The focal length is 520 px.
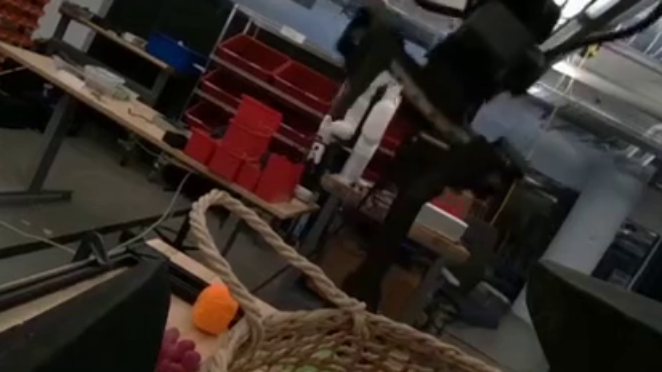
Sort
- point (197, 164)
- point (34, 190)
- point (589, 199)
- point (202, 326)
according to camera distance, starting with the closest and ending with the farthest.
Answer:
point (202, 326)
point (197, 164)
point (34, 190)
point (589, 199)

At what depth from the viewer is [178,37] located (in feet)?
16.45

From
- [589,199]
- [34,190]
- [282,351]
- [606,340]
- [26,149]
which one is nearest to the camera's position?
[606,340]

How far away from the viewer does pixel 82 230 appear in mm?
3162

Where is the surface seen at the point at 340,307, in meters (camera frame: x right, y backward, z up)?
(0.008, -0.436, -0.102)

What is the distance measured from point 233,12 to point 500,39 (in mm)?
4917

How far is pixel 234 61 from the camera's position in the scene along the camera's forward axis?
4.62 metres

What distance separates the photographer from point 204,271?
0.97 metres

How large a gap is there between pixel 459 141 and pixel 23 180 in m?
3.69

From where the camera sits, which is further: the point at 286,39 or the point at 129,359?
the point at 286,39

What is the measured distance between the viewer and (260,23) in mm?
5046

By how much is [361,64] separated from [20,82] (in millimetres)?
4920

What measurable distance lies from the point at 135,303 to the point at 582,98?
5.36 m

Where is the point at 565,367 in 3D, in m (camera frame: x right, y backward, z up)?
(0.043, -0.095, -0.033)

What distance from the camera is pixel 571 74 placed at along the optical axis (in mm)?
4469

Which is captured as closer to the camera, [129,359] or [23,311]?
[129,359]

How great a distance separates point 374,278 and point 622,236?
5061 mm

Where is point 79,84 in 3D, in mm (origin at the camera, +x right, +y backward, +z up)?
(-1356, -2744, 548)

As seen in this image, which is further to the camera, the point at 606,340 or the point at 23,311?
the point at 23,311

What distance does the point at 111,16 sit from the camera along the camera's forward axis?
503.4 cm

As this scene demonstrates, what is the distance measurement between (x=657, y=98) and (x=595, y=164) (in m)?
0.86

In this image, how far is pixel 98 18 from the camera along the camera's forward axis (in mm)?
4707

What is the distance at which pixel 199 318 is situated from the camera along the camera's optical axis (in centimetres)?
78.4
